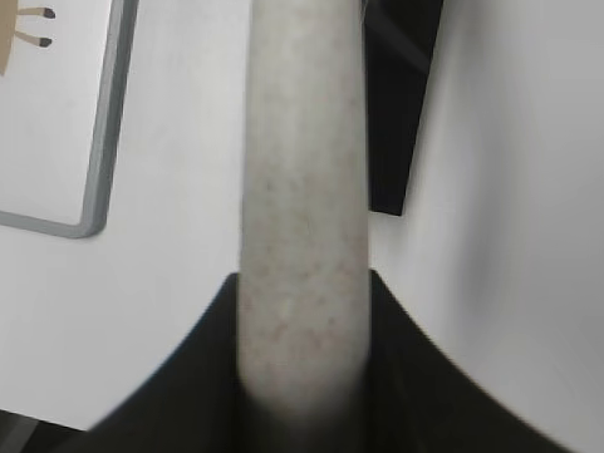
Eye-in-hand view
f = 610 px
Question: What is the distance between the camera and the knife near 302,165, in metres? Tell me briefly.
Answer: The estimated depth of the knife near 302,165 from the camera is 0.086 m.

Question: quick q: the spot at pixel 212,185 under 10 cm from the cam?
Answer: No

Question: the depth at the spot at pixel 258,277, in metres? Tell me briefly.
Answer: The range from the camera to the spot at pixel 258,277 is 0.089 m.

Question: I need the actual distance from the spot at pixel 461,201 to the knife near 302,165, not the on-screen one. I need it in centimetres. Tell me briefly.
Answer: distance from the spot at pixel 461,201 to the knife near 302,165 is roughly 25.3 cm

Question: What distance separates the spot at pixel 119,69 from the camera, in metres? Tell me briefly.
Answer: Seen from the camera, the spot at pixel 119,69 lies at a depth of 0.338 m.

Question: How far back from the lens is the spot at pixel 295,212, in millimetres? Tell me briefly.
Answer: The spot at pixel 295,212 lies at roughly 86 mm from the camera.

